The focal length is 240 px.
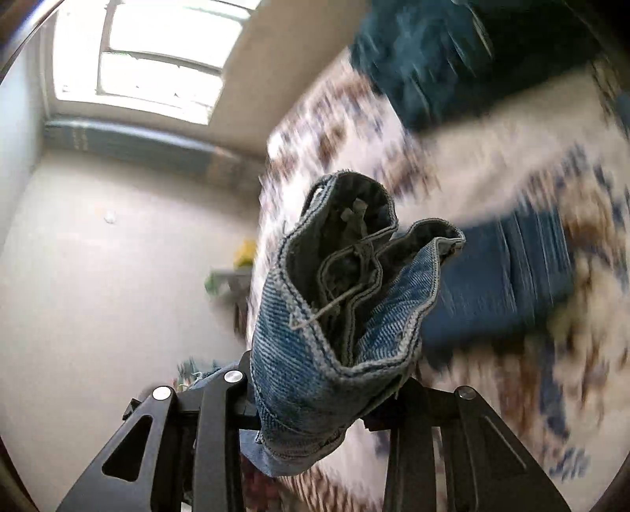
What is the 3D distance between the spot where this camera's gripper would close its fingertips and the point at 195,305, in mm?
2241

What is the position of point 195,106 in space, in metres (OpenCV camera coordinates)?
(-1.106, -1.635, 1.789)

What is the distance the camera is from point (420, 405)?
6.1 cm

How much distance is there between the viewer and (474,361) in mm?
311

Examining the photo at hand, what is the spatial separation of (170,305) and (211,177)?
1.358m

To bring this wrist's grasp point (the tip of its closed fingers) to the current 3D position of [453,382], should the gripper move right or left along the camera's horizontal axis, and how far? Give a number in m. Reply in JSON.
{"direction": "right", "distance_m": 0.251}

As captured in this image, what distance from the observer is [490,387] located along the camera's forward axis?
10.67 inches

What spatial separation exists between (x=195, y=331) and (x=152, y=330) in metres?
0.426

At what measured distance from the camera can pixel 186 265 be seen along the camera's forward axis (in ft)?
6.969

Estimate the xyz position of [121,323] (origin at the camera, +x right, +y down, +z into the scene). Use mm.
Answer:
(-1675, 466, 1658)

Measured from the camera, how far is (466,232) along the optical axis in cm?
34.7

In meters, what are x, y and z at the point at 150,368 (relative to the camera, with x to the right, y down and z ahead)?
(-1.409, 0.866, 1.702)

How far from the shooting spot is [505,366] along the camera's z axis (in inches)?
10.30

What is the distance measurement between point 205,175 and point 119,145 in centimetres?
111.9

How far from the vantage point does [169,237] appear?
2.085 metres

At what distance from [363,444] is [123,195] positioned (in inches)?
108.70

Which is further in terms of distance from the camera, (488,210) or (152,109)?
(152,109)

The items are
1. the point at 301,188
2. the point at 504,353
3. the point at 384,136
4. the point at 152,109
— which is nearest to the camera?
the point at 504,353

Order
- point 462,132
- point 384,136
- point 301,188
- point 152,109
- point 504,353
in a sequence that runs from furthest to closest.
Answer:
1. point 152,109
2. point 301,188
3. point 384,136
4. point 462,132
5. point 504,353

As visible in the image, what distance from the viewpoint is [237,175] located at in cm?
222.4

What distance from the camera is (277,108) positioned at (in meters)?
1.604

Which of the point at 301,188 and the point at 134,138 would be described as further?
the point at 134,138

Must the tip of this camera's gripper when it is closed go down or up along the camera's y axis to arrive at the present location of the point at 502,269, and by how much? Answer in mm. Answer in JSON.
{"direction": "up", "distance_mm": 40}

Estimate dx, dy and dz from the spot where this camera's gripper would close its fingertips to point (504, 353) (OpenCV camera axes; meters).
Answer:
(0.307, 0.092, 0.141)

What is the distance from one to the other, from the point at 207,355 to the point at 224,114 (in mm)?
2153

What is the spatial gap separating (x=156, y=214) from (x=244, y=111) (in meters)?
1.322
